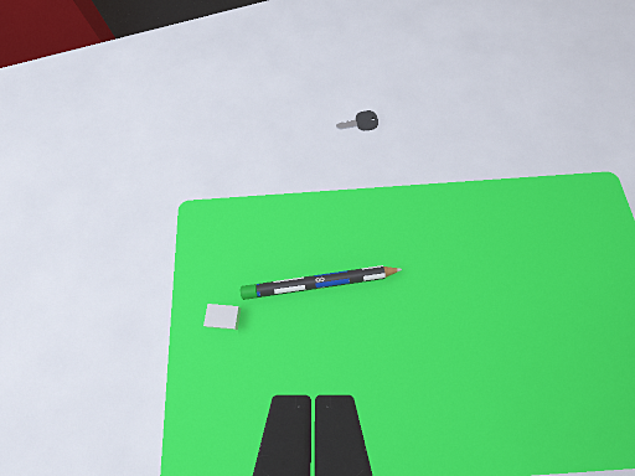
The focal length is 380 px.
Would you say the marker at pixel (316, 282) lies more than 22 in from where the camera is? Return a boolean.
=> False
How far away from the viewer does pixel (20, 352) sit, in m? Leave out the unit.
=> 0.333
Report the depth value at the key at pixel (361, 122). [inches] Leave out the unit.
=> 15.8
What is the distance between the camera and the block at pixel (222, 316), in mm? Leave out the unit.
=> 327
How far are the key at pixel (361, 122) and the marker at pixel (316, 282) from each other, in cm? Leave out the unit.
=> 18.2
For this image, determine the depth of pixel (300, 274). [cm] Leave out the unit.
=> 34.9
